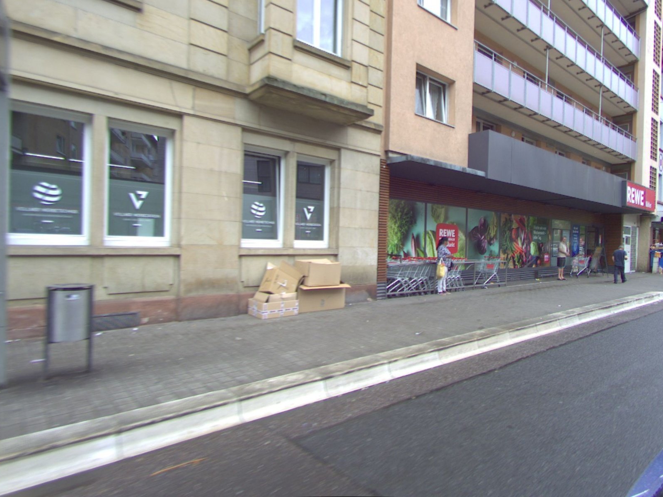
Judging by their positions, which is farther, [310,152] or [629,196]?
[629,196]

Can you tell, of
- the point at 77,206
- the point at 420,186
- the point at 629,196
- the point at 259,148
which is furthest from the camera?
the point at 629,196

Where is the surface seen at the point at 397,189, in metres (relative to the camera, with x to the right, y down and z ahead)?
(1.89, -1.62, 11.60)

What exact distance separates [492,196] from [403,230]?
4808 millimetres

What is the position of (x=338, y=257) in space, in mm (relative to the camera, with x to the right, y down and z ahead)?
(170, 195, 8990)

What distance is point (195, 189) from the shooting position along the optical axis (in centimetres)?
699

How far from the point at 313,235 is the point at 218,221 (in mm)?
2353

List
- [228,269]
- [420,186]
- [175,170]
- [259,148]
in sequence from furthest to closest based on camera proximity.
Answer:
[420,186]
[259,148]
[228,269]
[175,170]

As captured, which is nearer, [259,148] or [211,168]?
[211,168]

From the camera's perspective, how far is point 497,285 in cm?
1410

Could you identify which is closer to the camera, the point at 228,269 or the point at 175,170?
the point at 175,170

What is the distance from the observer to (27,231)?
5.97m

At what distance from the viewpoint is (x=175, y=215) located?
271 inches

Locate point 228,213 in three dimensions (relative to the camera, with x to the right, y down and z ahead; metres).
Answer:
(-1.81, -0.59, 7.36)

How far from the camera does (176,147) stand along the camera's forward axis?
685cm

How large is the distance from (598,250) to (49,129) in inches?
883

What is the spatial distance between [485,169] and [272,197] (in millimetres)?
6280

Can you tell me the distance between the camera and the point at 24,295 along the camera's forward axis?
5.87 meters

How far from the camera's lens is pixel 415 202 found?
39.8 ft

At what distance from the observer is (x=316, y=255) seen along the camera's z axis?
8.65 meters

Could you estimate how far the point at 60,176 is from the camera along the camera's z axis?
614 centimetres

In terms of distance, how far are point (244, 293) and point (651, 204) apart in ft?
71.4

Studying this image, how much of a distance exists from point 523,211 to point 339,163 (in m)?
10.2
